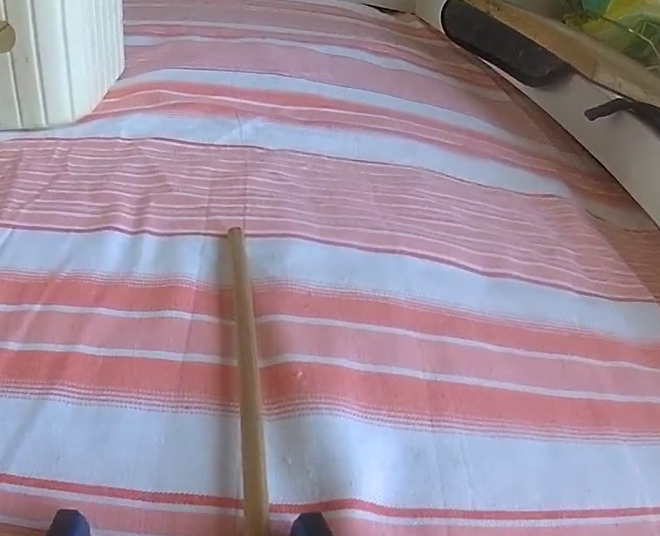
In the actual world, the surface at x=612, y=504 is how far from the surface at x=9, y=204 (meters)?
0.255
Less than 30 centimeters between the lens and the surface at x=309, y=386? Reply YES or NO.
YES
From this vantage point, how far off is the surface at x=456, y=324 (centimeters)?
18.9
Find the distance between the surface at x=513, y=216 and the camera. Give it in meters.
0.268
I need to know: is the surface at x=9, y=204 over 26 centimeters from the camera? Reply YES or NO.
NO
